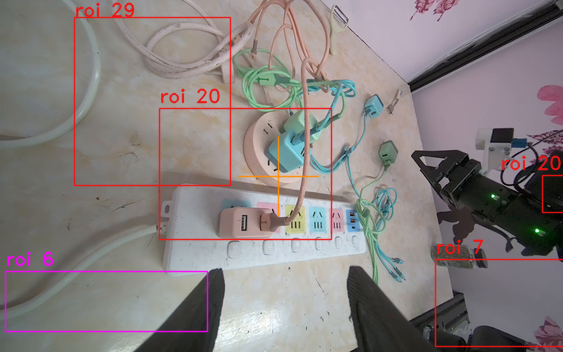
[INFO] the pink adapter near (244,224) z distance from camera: 17 centimetres
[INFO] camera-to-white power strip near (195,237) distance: 19 centimetres
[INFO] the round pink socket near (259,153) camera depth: 25 centimetres
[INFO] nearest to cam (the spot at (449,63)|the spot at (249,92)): the spot at (249,92)
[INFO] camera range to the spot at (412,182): 59 centimetres
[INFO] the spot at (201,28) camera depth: 27 centimetres
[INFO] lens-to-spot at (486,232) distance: 61 centimetres
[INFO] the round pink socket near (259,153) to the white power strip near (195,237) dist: 12 centimetres
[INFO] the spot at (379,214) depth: 42 centimetres
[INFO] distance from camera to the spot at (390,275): 42 centimetres
